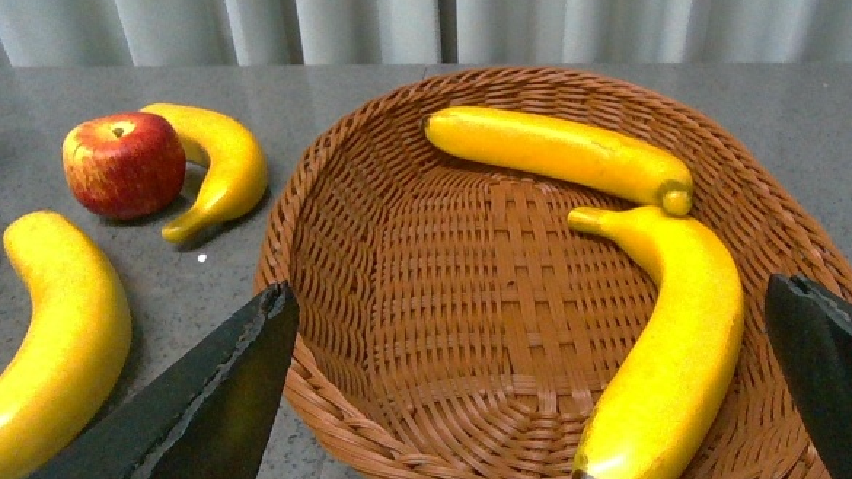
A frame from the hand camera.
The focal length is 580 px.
- To tow the curved banana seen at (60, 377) closer to the centre of the photo, which side of it should the rope be tied to, left or right?
- Right.
- If the camera fired its flash, would the streaked apple catch more of that light than the curved banana?
- No.
